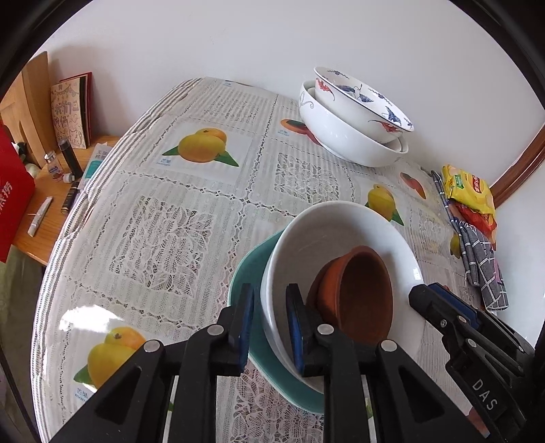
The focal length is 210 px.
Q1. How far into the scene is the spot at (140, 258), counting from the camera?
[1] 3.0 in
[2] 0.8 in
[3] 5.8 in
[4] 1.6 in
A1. [3]

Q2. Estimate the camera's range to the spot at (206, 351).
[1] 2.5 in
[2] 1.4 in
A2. [1]

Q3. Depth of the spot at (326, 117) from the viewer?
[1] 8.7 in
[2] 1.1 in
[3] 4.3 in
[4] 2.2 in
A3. [1]

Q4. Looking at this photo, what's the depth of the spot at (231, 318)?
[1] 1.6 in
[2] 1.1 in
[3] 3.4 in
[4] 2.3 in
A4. [3]

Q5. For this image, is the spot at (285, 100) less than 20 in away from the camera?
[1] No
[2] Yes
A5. [2]

